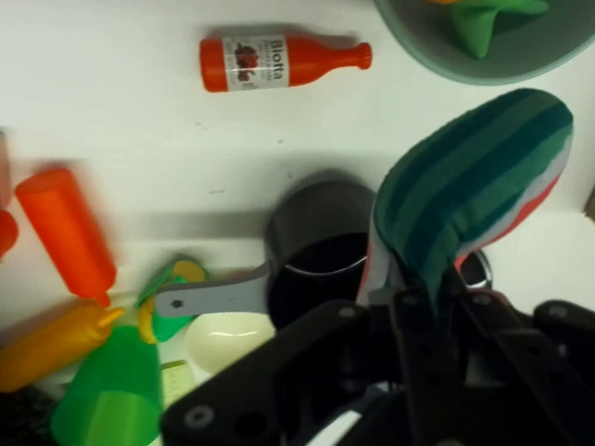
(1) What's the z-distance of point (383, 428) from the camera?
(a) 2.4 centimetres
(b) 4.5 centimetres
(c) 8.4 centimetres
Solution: c
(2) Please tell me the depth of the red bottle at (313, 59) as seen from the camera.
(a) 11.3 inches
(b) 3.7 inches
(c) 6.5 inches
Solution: a
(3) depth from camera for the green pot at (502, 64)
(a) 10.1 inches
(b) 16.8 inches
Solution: a
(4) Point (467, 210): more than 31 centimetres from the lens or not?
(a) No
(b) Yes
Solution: a
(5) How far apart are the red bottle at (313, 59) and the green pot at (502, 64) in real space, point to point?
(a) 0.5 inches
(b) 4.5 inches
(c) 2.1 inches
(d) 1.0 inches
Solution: b
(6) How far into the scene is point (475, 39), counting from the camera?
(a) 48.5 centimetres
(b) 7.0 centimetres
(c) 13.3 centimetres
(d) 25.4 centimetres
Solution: d
